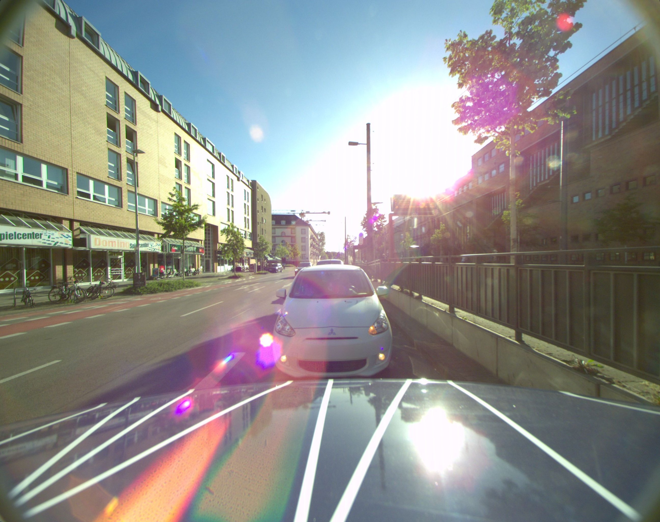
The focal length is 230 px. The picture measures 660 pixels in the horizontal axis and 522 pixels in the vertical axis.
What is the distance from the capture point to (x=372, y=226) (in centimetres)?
1738

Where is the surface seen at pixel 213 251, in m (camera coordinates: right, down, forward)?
(-18.02, -1.77, 35.56)

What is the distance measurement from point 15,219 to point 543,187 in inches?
2018

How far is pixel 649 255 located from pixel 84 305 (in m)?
40.6

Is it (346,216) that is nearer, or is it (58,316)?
(58,316)

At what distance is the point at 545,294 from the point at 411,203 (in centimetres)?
684

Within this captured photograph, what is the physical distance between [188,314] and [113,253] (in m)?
17.8

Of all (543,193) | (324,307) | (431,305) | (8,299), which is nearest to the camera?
(324,307)

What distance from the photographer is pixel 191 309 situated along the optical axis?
9117 mm

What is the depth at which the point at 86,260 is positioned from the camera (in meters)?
17.3

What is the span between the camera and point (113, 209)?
60.7 ft

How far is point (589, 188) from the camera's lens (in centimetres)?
2420

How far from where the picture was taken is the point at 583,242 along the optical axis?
24.9 metres

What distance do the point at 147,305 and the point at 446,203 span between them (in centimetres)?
5928

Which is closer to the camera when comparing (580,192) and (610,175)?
(610,175)

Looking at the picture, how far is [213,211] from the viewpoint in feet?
123

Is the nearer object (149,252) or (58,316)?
(58,316)

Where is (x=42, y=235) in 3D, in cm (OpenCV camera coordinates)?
(-1686, -165, 1355)

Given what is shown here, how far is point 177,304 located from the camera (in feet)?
33.7

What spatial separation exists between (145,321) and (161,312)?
1371mm

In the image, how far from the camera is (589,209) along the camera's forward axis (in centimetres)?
2429

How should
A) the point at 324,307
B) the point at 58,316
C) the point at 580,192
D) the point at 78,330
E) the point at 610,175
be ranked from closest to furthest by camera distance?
the point at 324,307, the point at 78,330, the point at 58,316, the point at 610,175, the point at 580,192

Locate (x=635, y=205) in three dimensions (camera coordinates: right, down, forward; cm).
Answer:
(2404, -457, 1831)
